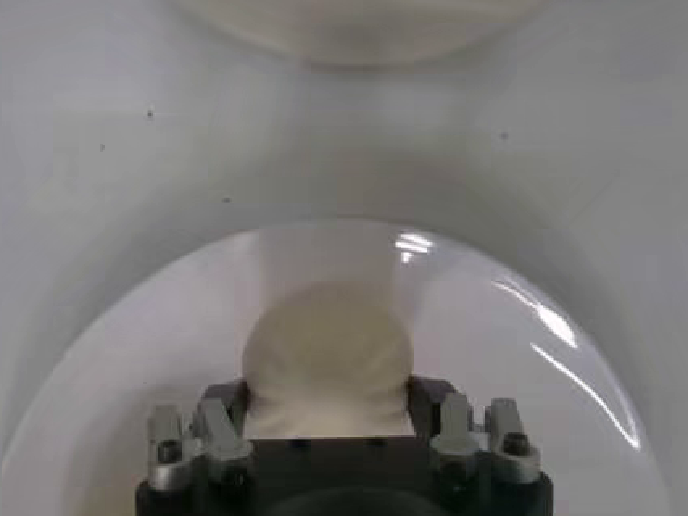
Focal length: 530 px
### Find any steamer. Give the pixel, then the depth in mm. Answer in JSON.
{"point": null, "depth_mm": null}

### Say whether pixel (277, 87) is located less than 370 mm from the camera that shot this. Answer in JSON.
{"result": true}

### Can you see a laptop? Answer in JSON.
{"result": false}

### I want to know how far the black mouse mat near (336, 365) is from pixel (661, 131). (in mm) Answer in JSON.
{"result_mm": null}

